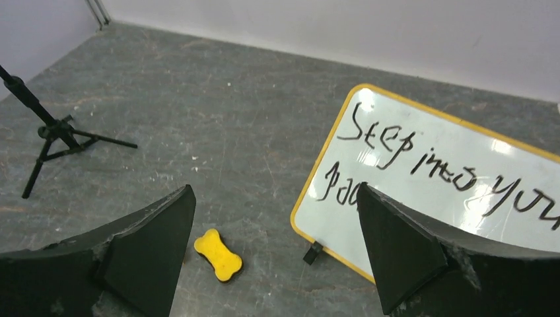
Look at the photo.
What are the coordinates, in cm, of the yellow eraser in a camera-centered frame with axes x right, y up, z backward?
(-6.7, -13.3, -36.8)
